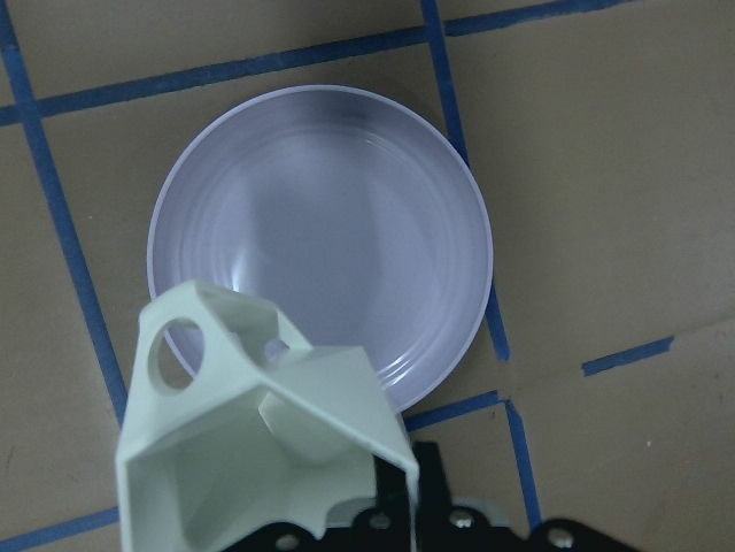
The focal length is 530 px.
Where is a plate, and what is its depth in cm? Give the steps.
Pixel: (319, 200)
Endpoints: (181, 157), (487, 296)
Apparent size = √((487 - 181)² + (296 - 157)²) = 336 px
Physical size ≈ 19.4 cm
Distance from the camera = focal length · physical size / apparent size = 530 · 19.4 / 336 = 30.6 cm
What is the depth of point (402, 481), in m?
0.133
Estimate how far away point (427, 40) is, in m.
0.327
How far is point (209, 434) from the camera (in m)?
0.175
